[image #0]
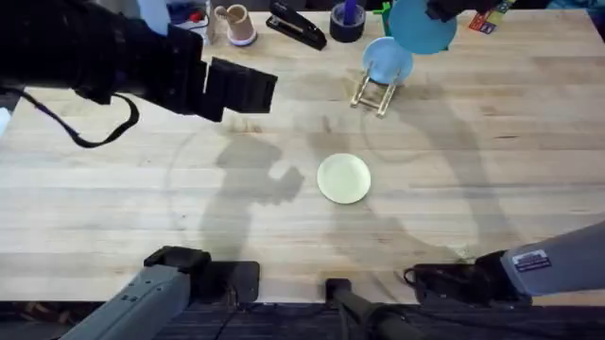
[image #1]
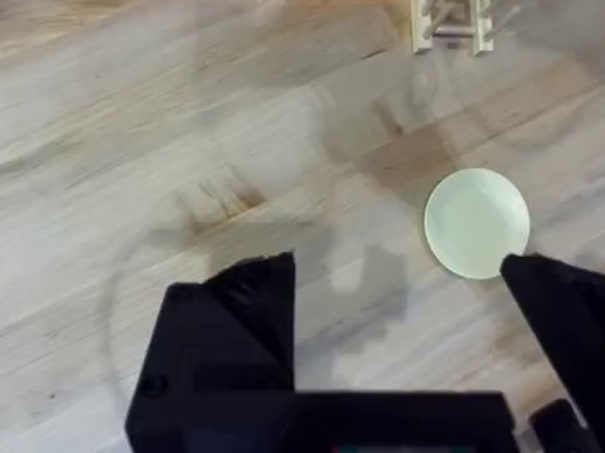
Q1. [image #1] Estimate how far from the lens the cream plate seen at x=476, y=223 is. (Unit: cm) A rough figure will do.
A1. Around 48cm

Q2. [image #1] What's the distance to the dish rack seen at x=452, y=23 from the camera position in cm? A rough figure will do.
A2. Around 50cm

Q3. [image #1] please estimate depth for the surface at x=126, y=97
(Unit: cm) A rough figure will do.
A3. Around 44cm

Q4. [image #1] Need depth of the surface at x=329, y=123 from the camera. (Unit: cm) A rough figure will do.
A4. Around 47cm

